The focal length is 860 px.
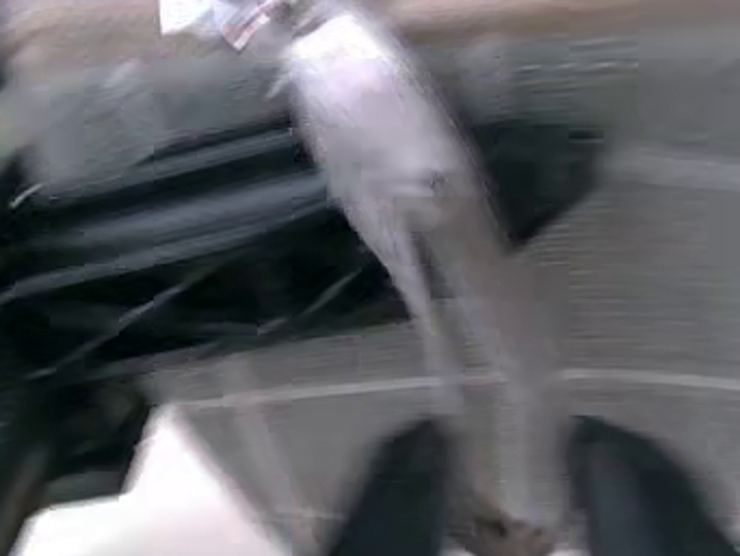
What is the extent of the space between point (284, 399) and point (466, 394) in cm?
3.6

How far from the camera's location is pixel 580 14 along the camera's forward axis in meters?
0.093

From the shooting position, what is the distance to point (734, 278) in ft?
0.337

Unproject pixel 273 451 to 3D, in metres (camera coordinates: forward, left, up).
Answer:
(0.132, 0.015, -0.027)

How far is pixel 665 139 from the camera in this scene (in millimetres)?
100

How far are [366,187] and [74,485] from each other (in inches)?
2.99

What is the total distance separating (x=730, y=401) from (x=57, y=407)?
93 millimetres

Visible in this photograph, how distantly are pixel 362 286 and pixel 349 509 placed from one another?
26 mm

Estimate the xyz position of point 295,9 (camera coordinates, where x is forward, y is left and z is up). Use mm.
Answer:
(88, 7, 26)

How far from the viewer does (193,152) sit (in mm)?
100

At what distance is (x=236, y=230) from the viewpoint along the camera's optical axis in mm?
94

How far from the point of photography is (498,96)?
99 millimetres

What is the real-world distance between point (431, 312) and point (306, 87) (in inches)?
1.02

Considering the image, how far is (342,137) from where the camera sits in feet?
0.276

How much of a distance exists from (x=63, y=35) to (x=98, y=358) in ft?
0.130

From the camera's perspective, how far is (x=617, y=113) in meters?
0.099

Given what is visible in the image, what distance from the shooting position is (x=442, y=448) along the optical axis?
87mm

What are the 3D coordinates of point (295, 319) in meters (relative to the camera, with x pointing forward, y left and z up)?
(0.102, 0.009, -0.005)
